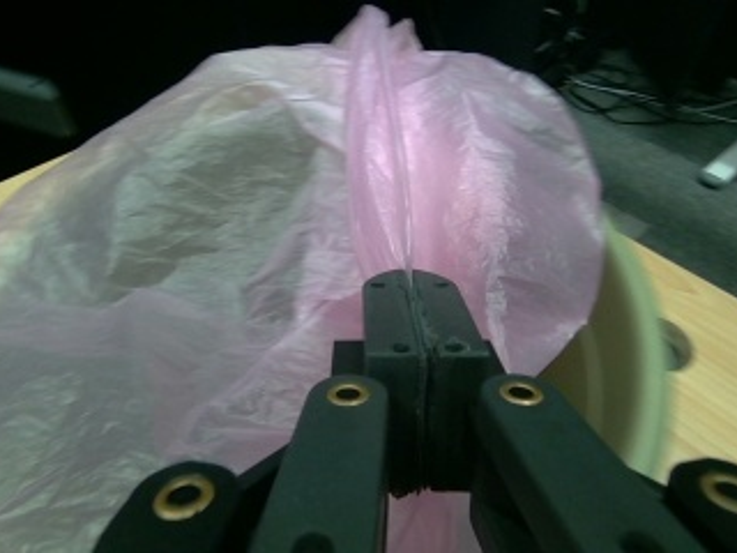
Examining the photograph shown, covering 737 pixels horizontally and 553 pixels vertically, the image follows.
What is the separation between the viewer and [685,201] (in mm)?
1412

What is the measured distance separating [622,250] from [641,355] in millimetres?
39

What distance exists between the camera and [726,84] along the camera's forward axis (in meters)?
1.689

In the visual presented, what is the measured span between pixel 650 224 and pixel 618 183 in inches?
6.93

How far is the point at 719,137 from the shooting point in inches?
62.81

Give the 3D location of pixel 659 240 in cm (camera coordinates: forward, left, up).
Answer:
(132.3, -77.1, 9.5)

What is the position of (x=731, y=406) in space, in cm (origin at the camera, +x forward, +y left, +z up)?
(33.9, -24.6, -8.8)

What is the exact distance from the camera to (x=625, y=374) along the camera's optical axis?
0.164m

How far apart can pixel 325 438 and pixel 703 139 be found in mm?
1918

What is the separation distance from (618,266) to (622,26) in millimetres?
1949

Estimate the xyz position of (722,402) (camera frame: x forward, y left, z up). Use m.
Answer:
(0.341, -0.241, -0.086)

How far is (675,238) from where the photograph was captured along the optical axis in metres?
1.326

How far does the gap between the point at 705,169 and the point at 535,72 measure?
59.7 cm

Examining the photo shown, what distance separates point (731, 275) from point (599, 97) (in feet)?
2.655

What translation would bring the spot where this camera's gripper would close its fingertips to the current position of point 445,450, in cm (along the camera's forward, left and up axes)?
(-3.4, -0.4, -2.1)

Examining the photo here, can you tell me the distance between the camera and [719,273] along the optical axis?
4.094ft

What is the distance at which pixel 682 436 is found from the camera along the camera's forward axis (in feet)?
1.068

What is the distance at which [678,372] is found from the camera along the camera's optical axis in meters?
0.358

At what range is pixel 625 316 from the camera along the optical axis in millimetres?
169
